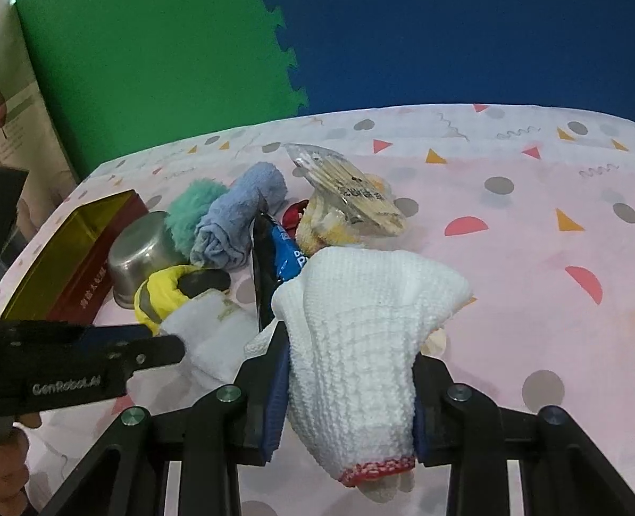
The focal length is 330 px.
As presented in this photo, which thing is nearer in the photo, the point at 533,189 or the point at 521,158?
the point at 533,189

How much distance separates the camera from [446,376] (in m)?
0.085

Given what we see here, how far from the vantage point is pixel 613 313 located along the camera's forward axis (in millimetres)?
156

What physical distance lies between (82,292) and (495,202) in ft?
1.415

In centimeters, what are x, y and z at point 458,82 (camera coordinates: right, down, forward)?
(20.2, -25.5, 39.4)

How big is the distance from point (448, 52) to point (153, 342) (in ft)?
1.579

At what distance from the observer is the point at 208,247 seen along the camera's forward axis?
0.260m

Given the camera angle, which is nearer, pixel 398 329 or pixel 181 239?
pixel 398 329

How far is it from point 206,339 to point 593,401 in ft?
0.812

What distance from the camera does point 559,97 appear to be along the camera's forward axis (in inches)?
13.41

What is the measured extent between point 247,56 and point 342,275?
51.5cm

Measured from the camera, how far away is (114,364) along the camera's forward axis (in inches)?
4.63

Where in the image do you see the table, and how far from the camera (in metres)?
[582, 204], 0.229 metres

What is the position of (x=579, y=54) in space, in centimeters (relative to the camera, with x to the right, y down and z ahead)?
(36.6, -28.7, 28.1)

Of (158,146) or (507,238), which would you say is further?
(158,146)

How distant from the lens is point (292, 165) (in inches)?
15.85

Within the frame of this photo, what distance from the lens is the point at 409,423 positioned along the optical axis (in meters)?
0.079

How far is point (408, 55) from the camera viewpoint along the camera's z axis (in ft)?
1.291
